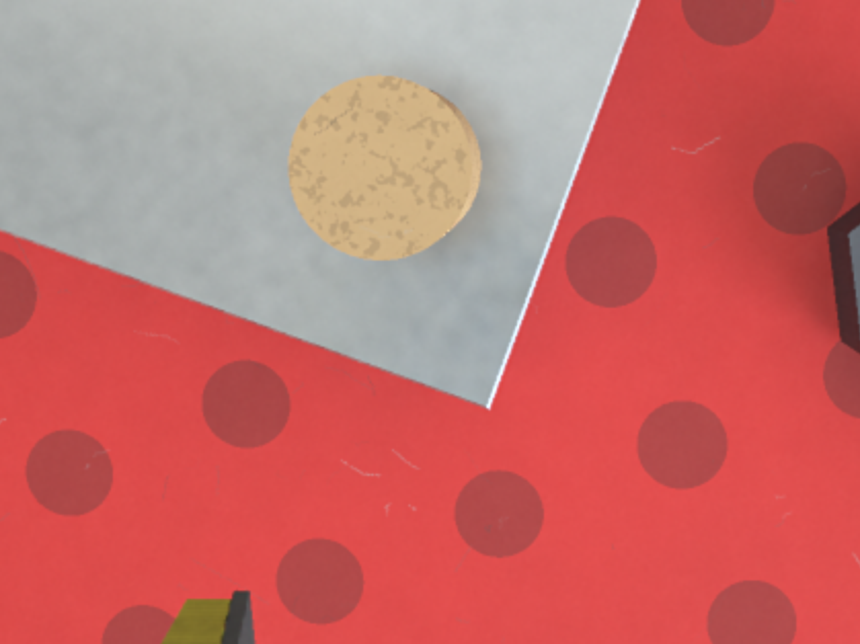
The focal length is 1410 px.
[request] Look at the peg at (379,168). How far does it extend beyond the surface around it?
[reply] 2.8 cm
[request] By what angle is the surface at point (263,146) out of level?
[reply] 0 deg
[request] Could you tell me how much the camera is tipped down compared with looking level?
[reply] 81 deg
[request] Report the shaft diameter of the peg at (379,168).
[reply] 2.8 cm
